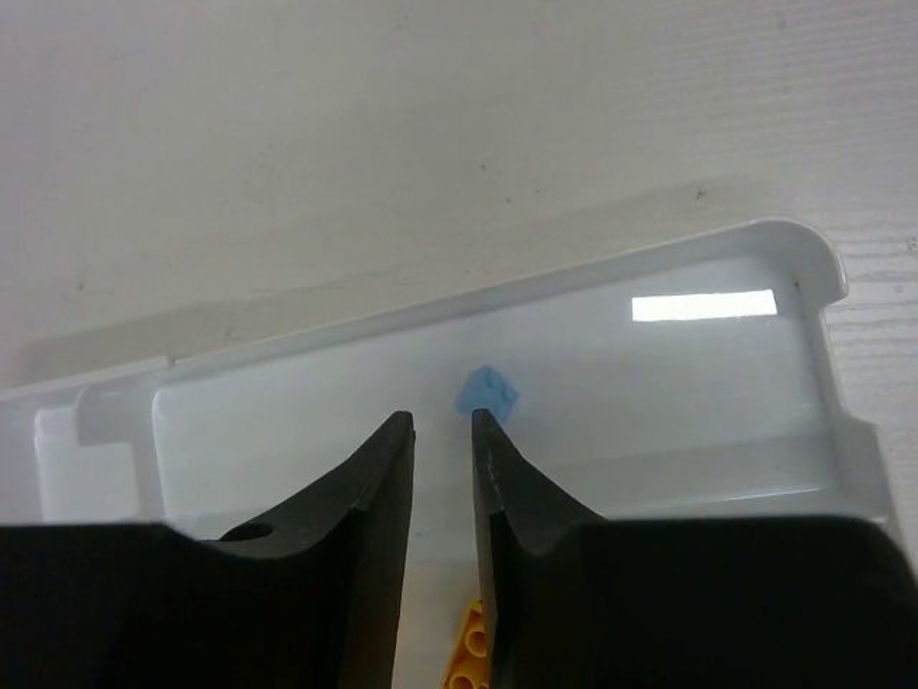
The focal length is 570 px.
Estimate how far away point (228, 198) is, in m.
0.245
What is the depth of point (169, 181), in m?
0.255
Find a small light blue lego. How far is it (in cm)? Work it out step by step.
Location: (485, 391)
Edges: (463, 385), (513, 407)
Size in pixels = √((513 - 463)² + (407 - 385)²) = 55 px
True size ≈ 2.0 cm
Depth = focal length × true size / size in pixels = 570 × 2.0 / 55 = 20.7 cm
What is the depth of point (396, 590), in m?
0.096
